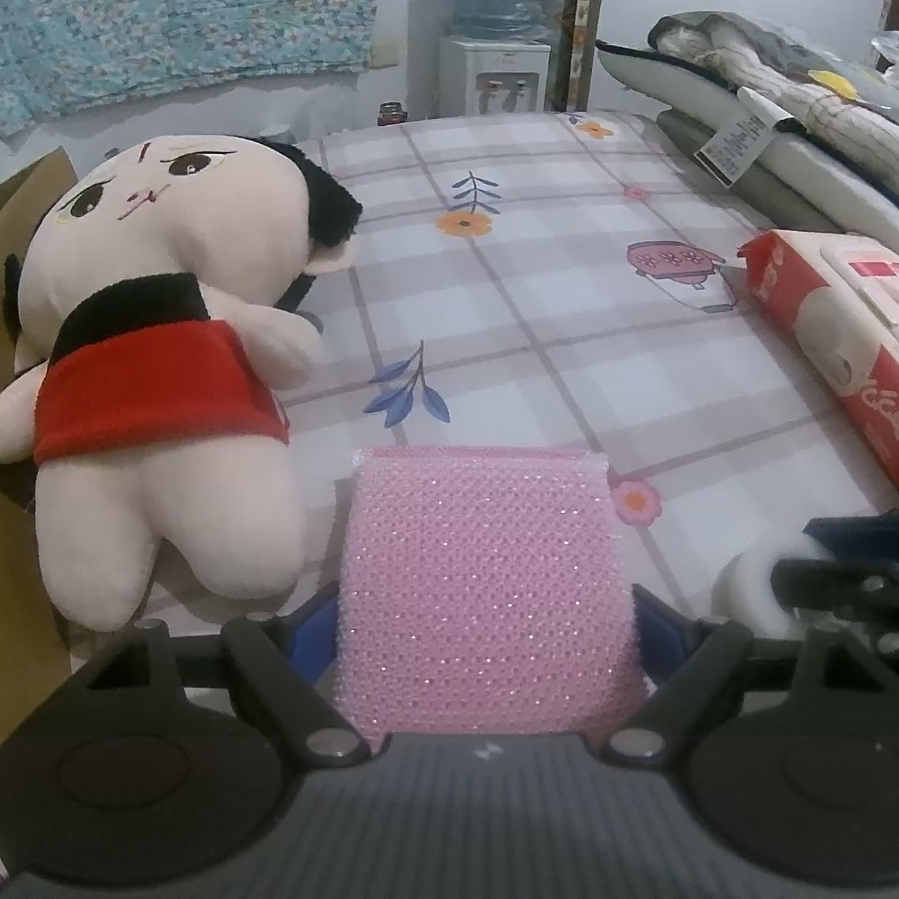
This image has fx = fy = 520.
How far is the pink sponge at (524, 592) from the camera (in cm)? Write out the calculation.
Real size ≈ 7.2 cm
Edges: (340, 597), (629, 590)
Apparent size = √((629 − 340)² + (597 − 590)²) = 289 px
Distance = focal length × real size ÷ apparent size = 520 × 7.2 ÷ 289 = 13.0 cm
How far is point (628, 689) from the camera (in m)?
0.11
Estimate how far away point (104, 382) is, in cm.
12.0
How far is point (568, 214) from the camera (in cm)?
30.6
